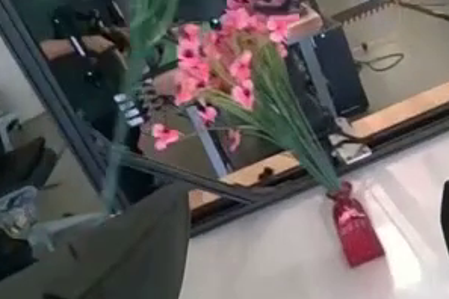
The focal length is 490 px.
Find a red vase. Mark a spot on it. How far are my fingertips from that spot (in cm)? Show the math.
Where the fingertips would meet: pixel (322, 205), depth ≈ 10.9 cm
Red vase: pixel (354, 224), depth ≈ 66.1 cm
Forward = object depth - fingertip depth = 66.1 - 10.9 = 55.2 cm
Right of the fingertips ≈ 9.7 cm
Down from the fingertips ≈ 12.0 cm
Straight-line distance = √(forward² + right² + down²) = √(55.2² + 9.7² + 12.0²) = 57.3 cm
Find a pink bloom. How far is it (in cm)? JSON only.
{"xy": [242, 92], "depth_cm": 57.1}
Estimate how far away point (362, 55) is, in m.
3.806
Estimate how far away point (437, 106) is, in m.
0.959
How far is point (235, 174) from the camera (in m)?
1.039
